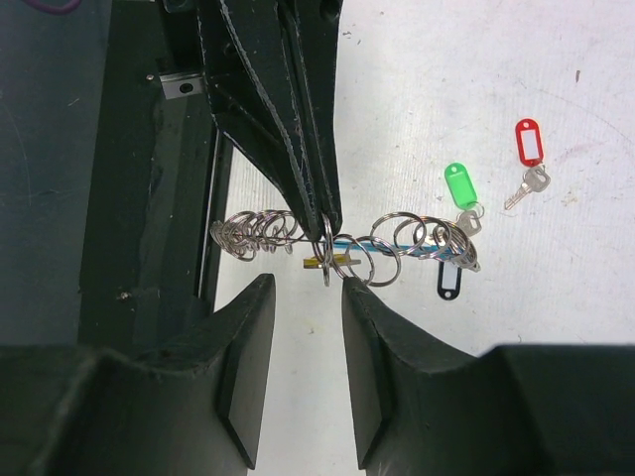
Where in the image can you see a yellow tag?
[331,263]

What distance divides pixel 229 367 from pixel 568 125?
17.29 inches

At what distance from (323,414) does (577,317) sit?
27.3 cm

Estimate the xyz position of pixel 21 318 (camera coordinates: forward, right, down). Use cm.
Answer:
(43.9, -33.4, 9.3)

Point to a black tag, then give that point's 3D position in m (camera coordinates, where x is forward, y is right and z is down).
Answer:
(447,279), at (0.393, 0.134, 0.043)

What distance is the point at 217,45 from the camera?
0.150m

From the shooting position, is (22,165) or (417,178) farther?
(22,165)

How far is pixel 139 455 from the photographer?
0.139 ft

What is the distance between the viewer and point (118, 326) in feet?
1.400

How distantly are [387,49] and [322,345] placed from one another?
0.318 m

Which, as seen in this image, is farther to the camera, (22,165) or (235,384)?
(22,165)

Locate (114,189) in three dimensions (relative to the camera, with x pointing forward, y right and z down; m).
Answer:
(0.432, -0.224, -0.052)

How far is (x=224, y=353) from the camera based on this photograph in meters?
0.076

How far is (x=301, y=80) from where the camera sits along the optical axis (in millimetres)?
135

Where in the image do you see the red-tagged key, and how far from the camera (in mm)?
[529, 144], 392 mm

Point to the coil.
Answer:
[417,239]

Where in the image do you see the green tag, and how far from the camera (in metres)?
(459,185), 0.395 metres

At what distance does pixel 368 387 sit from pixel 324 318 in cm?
32.8

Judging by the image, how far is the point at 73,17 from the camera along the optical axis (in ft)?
1.455

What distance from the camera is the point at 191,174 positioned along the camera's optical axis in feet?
1.397

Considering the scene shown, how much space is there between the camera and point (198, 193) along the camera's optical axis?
0.425 metres

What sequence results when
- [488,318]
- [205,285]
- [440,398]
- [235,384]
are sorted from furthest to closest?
[205,285] → [488,318] → [235,384] → [440,398]
